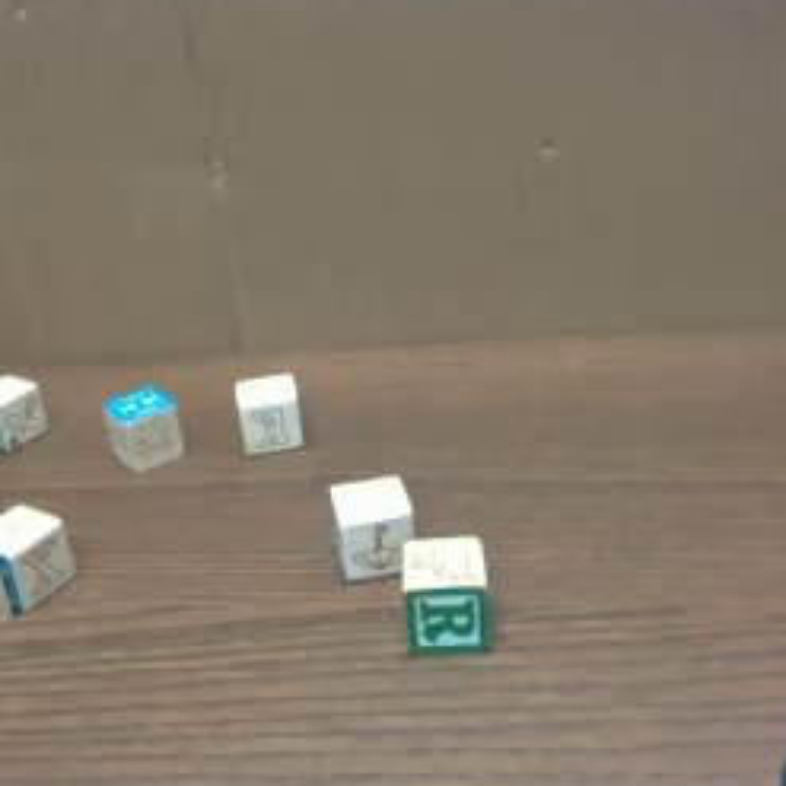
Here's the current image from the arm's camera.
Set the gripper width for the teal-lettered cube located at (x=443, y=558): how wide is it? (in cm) 3.0 cm
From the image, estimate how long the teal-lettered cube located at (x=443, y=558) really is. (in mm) 42 mm
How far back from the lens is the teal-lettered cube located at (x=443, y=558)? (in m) 0.386 m
